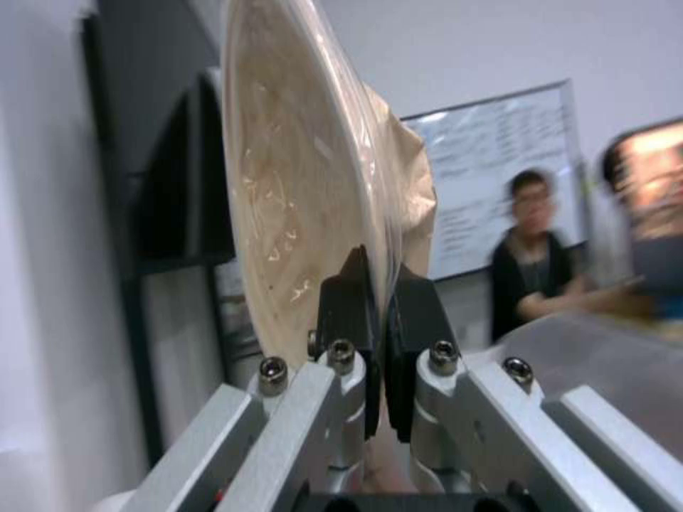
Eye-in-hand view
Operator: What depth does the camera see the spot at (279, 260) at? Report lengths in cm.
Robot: The depth is 18.4 cm.
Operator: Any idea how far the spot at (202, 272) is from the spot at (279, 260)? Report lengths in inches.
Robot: I get 25.2 in.
